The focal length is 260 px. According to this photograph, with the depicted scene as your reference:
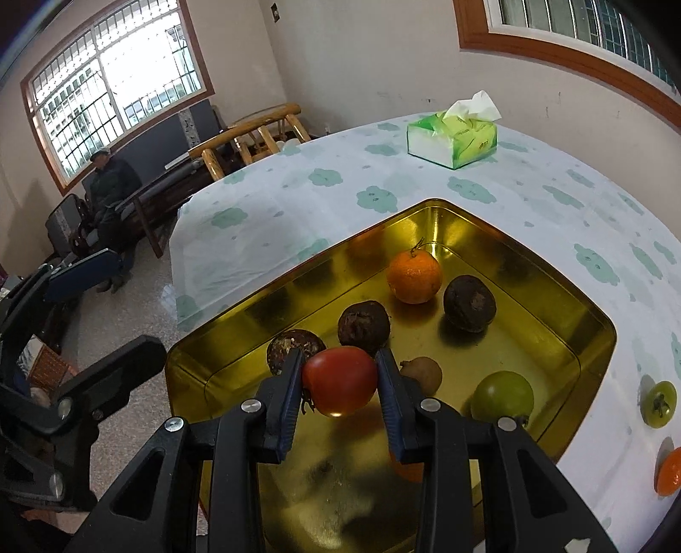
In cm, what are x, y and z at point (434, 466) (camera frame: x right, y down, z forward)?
(2.4, 4.5, 5.2)

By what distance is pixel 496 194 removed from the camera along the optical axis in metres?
0.266

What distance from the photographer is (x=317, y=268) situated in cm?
17.3

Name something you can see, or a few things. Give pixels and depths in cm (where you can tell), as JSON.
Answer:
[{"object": "seated person", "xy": [112, 187]}, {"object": "small brown fruit", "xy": [423, 373], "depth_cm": 13.4}, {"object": "green tissue box", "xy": [453, 138], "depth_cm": 28.8}, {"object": "green tomato", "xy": [502, 396], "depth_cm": 10.6}, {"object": "red tomato", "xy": [340, 381], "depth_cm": 10.1}, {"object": "gold metal tray", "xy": [587, 340]}]

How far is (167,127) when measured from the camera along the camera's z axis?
5.356 feet

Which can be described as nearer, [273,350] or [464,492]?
[464,492]

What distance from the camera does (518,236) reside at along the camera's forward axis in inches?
8.47

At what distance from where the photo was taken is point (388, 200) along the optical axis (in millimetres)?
288

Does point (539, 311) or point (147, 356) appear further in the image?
point (539, 311)

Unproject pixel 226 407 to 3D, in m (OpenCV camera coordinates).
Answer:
(-0.080, 0.084, 0.160)

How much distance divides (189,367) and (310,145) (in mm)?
469

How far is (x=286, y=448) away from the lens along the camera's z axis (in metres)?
0.071

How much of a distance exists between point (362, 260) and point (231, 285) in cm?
13.3

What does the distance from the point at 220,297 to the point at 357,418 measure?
0.168m

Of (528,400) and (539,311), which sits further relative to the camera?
(539,311)

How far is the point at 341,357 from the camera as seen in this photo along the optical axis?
0.107 metres

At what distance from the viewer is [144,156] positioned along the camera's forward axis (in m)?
1.671

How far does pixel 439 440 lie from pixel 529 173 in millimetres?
414
